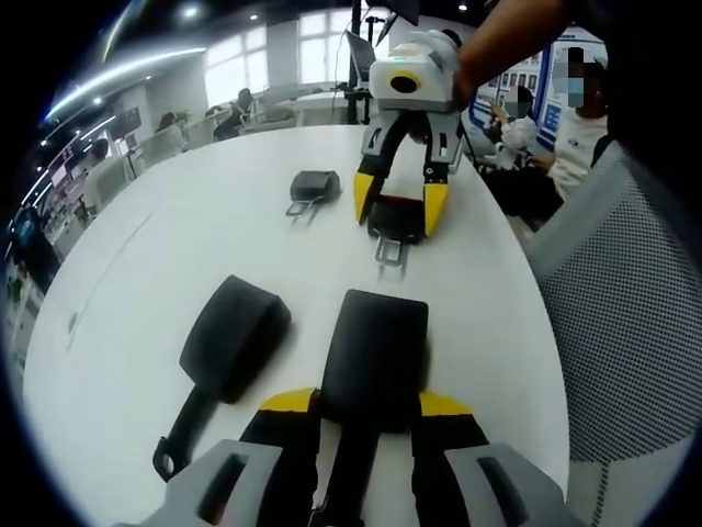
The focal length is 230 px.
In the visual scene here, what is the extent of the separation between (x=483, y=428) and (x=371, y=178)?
22.6 cm

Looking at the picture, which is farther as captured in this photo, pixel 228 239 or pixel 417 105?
pixel 228 239

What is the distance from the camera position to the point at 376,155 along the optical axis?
0.679 ft

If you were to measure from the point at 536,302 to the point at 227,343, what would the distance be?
243mm

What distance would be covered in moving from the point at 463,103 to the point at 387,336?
24.7cm

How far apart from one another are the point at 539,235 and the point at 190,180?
1.971ft

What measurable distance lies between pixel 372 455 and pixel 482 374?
3.39 inches

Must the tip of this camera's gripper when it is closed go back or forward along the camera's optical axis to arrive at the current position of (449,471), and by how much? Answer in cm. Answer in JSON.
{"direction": "back", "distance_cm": 6.8}

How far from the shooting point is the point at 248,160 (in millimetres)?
385

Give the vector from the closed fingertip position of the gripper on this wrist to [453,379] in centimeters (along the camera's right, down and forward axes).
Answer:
(5.5, 0.3, 1.5)

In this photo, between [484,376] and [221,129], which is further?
[221,129]

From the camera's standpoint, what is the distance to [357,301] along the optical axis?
0.133 m

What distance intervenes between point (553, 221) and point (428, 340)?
0.197m

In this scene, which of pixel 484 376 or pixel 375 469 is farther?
pixel 484 376

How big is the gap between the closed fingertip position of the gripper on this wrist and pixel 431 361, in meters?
0.048

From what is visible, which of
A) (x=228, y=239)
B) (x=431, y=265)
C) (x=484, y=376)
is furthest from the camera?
(x=228, y=239)

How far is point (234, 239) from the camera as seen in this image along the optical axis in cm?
21.8

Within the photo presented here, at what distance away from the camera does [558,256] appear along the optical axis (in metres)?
0.178

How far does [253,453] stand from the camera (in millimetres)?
54

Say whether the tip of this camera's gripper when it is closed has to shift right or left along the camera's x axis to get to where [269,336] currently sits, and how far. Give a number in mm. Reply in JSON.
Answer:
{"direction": "left", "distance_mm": 61}

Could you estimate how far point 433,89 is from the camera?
14.8 cm

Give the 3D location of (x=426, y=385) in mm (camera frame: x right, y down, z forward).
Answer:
(40, 63, 128)

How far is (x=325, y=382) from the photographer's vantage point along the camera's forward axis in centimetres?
11.0

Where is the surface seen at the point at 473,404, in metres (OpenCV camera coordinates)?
(0.070, 0.076, 0.118)

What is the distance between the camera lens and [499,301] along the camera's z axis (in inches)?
6.63

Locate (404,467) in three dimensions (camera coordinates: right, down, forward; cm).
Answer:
(2.3, 10.1, 9.6)

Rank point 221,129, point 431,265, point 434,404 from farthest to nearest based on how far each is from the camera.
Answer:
point 221,129 > point 431,265 > point 434,404
